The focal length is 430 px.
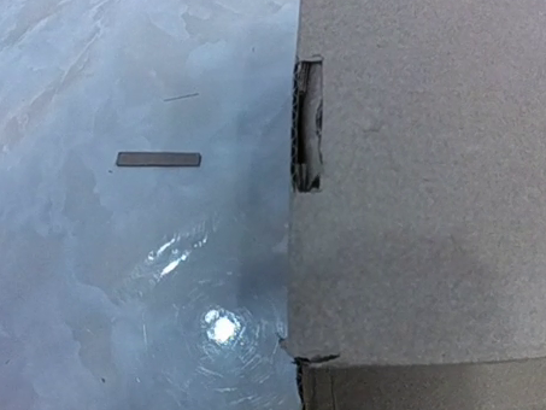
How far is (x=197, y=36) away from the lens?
0.511 ft

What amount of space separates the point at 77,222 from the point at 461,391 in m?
0.134

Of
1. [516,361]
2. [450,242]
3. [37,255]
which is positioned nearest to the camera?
[450,242]

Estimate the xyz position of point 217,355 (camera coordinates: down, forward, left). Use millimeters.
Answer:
(44, 120, 17)

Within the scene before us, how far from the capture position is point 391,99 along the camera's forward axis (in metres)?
0.100

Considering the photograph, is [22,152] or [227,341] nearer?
[227,341]

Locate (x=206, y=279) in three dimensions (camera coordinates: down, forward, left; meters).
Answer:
(0.022, 0.127, 0.020)

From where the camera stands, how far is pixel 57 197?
0.139 metres

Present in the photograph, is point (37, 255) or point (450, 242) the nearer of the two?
point (450, 242)

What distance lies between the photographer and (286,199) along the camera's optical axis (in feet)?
0.436

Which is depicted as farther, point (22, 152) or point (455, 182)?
point (22, 152)

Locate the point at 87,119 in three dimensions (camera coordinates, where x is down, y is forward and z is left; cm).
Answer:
(-3.2, 14.8, 7.0)

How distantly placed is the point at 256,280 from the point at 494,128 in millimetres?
79

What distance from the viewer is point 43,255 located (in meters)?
0.133

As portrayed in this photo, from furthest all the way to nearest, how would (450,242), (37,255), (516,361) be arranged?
(37,255) → (516,361) → (450,242)

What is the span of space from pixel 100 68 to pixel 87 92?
0.038ft

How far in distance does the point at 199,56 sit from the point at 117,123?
0.039m

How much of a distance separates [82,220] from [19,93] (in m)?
0.071

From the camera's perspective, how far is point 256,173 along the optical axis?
5.36 inches

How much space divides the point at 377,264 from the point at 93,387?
9.7 centimetres

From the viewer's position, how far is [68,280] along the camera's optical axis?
0.130m

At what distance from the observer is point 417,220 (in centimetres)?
8.9

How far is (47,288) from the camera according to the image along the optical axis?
0.129 meters
